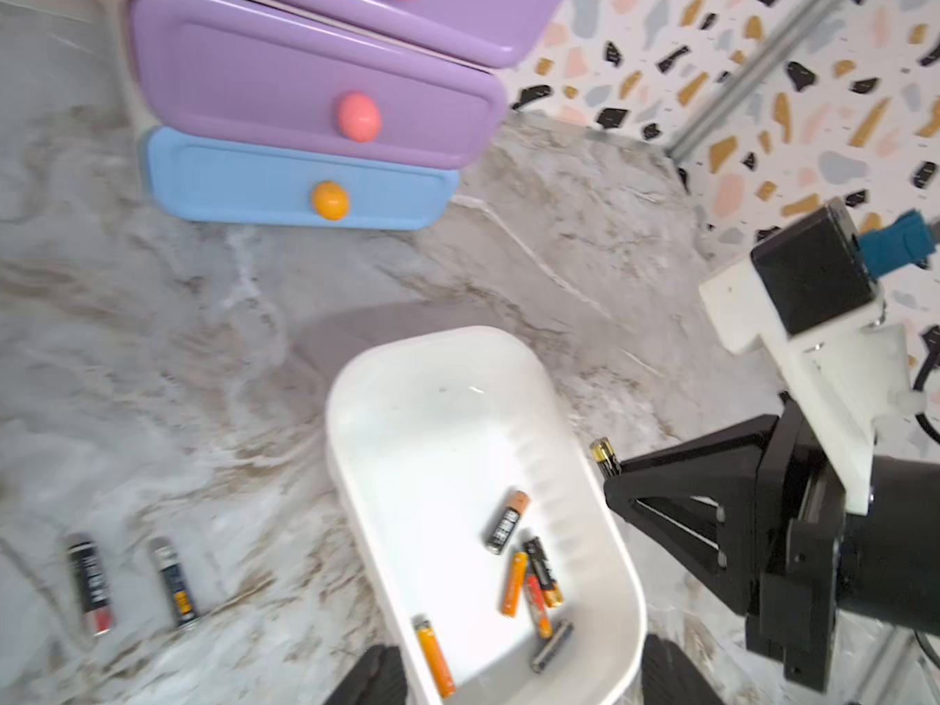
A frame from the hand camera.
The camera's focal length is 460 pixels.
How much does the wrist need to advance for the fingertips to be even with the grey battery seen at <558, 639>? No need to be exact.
7 inches

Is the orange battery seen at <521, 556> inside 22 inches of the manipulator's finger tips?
yes

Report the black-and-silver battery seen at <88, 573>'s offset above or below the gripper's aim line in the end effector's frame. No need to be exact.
3 inches down

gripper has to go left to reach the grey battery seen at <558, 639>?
no

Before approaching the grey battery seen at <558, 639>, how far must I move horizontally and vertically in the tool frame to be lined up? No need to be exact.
1 inch right, 8 inches down

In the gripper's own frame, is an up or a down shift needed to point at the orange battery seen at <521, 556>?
down

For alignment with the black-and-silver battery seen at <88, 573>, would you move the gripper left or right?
left

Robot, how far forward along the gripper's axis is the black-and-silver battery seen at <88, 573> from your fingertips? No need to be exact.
4 inches

